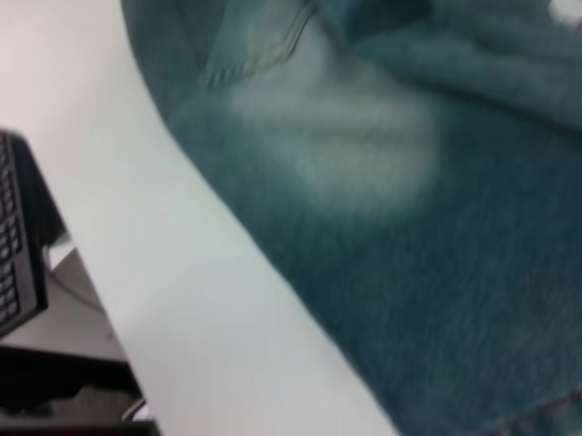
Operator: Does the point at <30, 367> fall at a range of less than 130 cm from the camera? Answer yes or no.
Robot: Yes
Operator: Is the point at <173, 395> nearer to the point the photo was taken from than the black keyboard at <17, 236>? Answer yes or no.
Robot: Yes
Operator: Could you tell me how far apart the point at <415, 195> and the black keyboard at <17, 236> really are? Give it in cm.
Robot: About 70.2 cm apart.
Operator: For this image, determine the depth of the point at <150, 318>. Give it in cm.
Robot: Roughly 32.7 cm.
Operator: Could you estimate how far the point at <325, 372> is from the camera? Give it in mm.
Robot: The camera is 264 mm from the point at <325, 372>.
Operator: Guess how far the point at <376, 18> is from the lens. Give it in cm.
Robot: I'd say 30.6 cm.
